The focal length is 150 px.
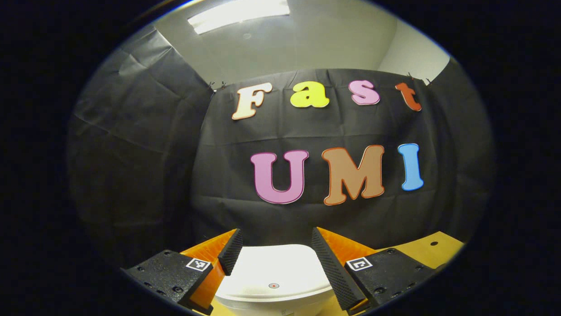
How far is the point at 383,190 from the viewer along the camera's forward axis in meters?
0.550

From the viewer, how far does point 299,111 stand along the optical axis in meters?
0.742

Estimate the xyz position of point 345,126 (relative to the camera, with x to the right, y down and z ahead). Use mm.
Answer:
(329, -180, 655)

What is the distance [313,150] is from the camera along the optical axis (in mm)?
658

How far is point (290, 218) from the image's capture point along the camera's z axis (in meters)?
0.632

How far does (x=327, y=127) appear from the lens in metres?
0.678

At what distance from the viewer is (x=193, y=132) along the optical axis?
779mm

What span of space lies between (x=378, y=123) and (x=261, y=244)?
96.8cm

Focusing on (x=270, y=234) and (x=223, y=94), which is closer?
(x=270, y=234)

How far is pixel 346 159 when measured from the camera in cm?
60.4

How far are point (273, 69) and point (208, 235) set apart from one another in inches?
89.08

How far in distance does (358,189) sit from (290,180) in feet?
1.068

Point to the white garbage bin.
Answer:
(274, 287)

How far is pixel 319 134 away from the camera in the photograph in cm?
67.4

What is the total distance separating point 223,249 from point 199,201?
80.6 cm

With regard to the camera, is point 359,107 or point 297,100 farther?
point 297,100

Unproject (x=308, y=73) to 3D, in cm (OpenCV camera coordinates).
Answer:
(19.7, -67.3, 82.5)

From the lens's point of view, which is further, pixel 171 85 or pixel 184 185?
pixel 184 185
